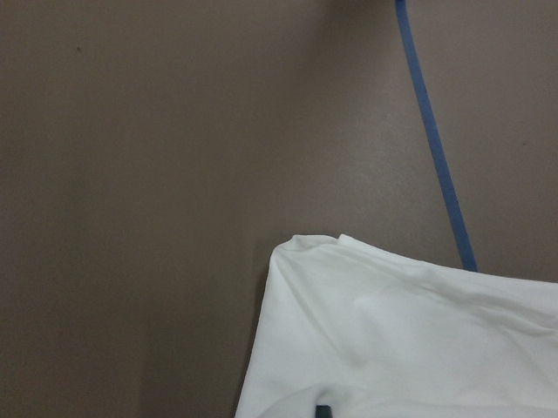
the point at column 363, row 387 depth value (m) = 0.24
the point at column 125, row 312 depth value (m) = 0.26
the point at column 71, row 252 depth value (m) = 0.27
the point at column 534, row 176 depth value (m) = 0.32
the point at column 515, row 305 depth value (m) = 0.26
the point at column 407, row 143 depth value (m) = 0.32
